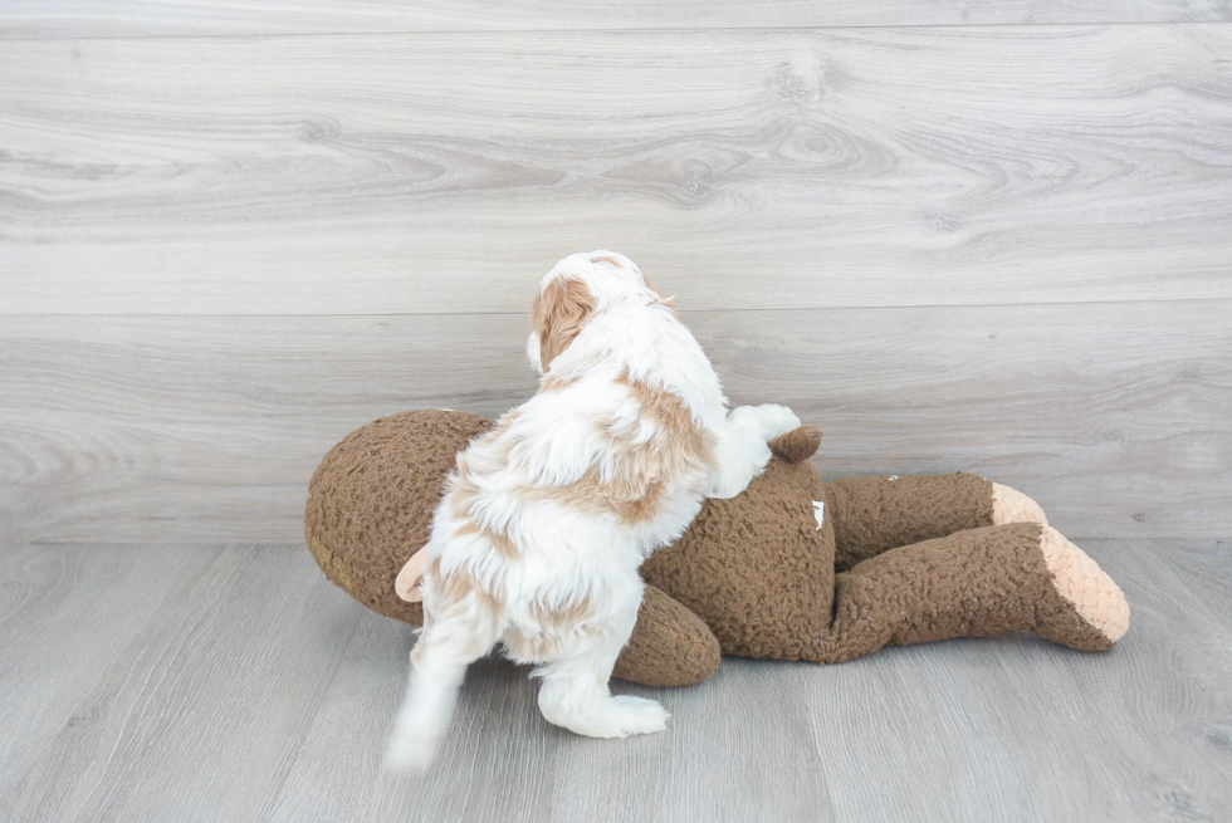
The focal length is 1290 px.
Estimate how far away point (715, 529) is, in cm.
91.2
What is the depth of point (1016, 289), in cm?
104.9
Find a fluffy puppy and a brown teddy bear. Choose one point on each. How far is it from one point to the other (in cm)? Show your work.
Fluffy puppy: pixel (575, 504), depth ~ 80.8 cm
Brown teddy bear: pixel (751, 554), depth ~ 91.1 cm
Gap in the image plane ~ 12.8 cm
Depth gap = 91.1 - 80.8 = 10.3 cm
Straight-line distance = sqrt(gap in the image plane**2 + depth gap**2) = sqrt(12.8**2 + 10.3**2) = 16.4 cm
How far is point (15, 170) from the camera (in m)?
1.059
